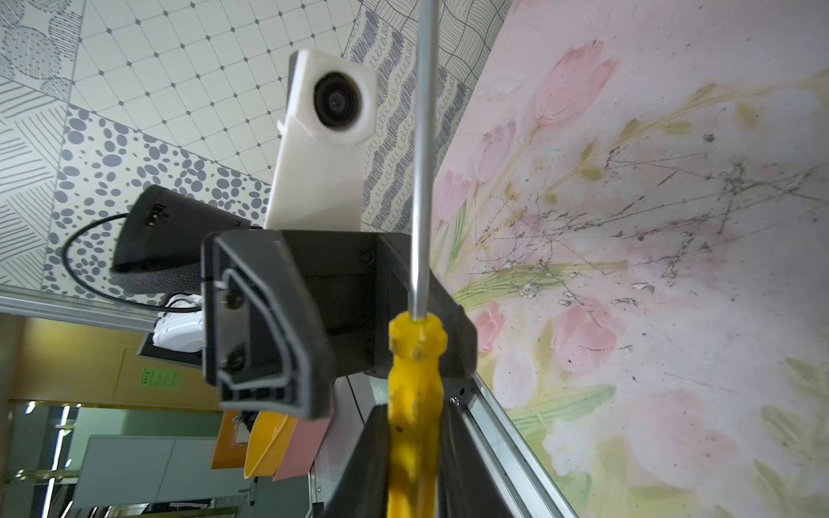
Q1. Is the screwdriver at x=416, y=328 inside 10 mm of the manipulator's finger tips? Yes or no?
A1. no

